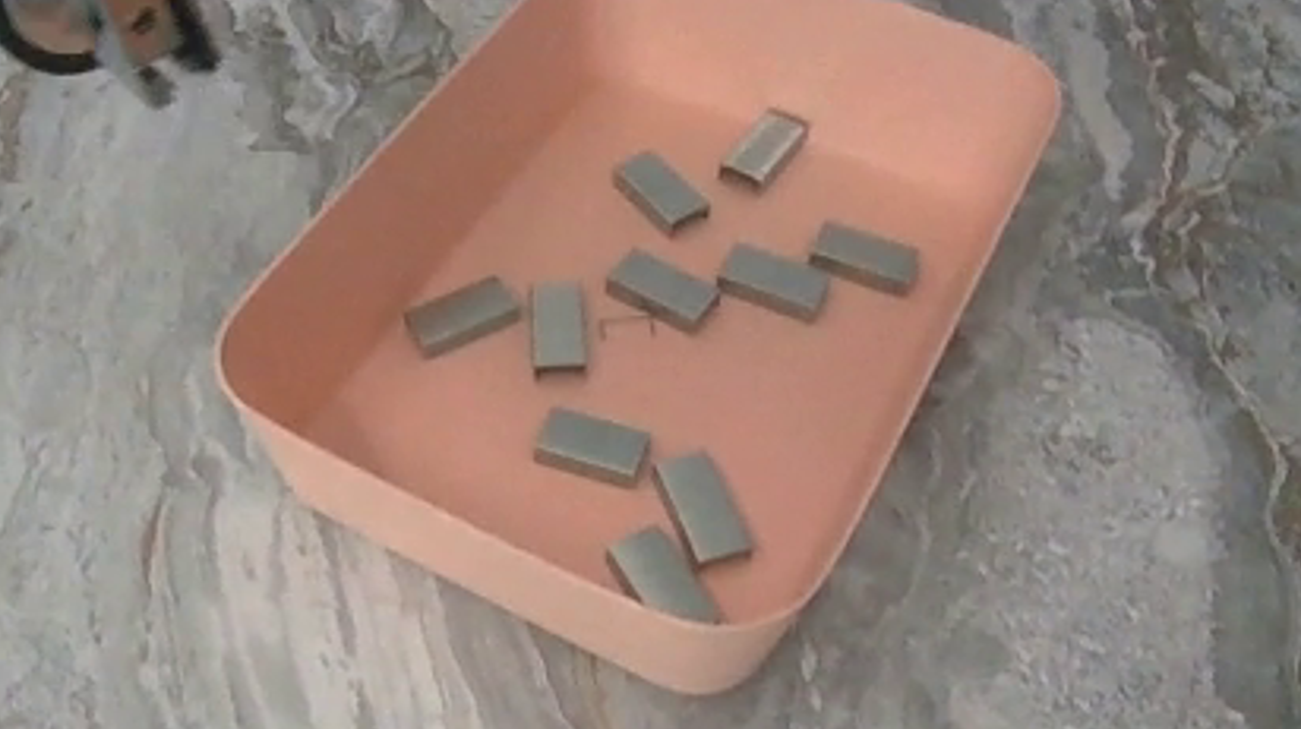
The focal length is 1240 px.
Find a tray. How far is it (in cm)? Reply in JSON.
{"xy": [661, 45], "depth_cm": 34.5}
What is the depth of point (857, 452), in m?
0.279
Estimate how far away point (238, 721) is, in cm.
25.1
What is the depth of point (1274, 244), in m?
0.316
